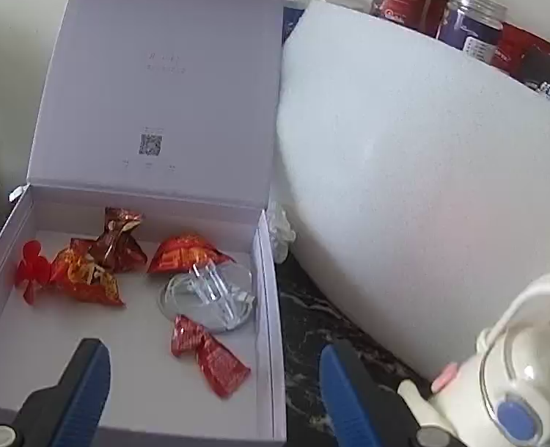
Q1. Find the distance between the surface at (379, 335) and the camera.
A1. 38 centimeters

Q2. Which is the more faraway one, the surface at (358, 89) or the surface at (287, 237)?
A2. the surface at (287, 237)

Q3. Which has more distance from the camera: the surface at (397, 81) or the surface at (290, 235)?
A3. the surface at (290, 235)

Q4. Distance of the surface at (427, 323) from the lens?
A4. 35 centimeters

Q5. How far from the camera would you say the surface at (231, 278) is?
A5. 38 centimeters

